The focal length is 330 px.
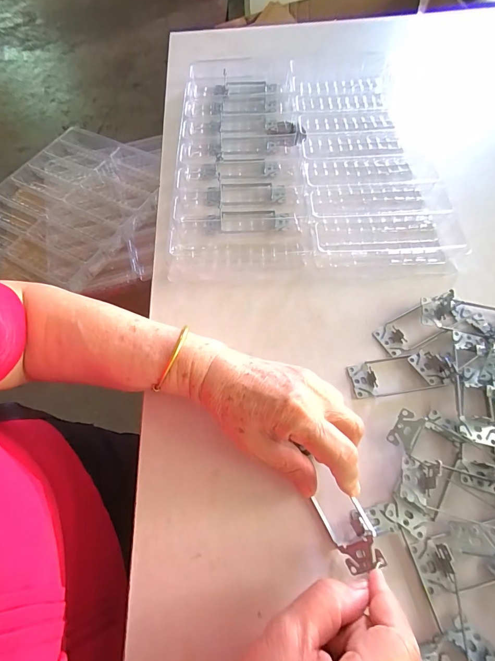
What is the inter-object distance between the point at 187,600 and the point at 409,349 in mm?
294

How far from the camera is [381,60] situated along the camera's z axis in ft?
1.796

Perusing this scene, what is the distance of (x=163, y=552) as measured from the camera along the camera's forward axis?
0.894 ft

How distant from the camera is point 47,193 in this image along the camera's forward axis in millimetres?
746

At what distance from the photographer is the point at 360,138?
477 mm

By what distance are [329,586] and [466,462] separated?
0.533 feet

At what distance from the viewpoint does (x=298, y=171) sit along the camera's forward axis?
1.506 feet

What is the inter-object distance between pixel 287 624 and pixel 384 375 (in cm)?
21.3

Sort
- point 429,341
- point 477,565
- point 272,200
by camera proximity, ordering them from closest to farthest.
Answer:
point 477,565, point 429,341, point 272,200

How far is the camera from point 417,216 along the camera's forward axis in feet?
1.357

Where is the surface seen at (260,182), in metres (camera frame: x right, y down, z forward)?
(0.019, -0.208, 0.459)

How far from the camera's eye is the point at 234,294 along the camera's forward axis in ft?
1.258

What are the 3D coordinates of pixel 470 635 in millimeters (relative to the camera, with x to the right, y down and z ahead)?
(157, 215, 245)

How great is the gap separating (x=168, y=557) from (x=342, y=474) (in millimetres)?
155

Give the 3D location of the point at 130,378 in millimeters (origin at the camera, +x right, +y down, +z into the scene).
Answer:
(-104, 42, 293)

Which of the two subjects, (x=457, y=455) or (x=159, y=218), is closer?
(x=457, y=455)

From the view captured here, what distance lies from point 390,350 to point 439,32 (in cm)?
65.7

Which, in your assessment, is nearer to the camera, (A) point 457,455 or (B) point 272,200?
(A) point 457,455

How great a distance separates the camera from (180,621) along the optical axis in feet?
0.825

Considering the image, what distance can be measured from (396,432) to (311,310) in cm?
14.6

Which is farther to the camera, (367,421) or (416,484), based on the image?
(367,421)

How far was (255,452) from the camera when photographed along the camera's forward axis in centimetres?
26.7

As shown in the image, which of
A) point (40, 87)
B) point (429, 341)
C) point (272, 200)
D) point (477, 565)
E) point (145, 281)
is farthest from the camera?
point (40, 87)
